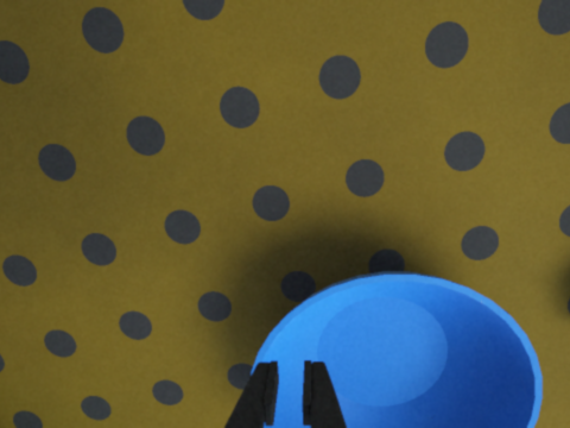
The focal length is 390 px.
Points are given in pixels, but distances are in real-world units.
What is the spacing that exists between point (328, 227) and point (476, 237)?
0.242 ft

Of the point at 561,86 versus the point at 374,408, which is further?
the point at 374,408

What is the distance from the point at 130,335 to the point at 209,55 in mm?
157

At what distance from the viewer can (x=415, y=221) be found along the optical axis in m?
0.19

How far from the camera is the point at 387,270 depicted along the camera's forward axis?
196 mm

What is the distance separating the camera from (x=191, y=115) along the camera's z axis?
183 millimetres

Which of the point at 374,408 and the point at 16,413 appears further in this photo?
the point at 16,413

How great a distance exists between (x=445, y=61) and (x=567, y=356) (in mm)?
170

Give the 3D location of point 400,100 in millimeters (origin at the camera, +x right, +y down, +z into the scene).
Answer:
(52, -51, 171)

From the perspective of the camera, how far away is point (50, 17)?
17.6 centimetres

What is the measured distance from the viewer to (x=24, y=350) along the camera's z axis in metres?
0.23

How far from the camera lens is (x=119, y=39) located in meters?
0.18

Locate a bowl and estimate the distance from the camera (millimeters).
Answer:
(407,356), 206 millimeters

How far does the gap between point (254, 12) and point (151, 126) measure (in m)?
0.07

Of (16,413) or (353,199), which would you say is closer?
(353,199)

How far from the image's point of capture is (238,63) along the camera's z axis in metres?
0.17

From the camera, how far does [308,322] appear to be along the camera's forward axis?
195mm

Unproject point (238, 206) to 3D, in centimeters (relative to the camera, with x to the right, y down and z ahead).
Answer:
(-2.3, -0.4, 19.4)
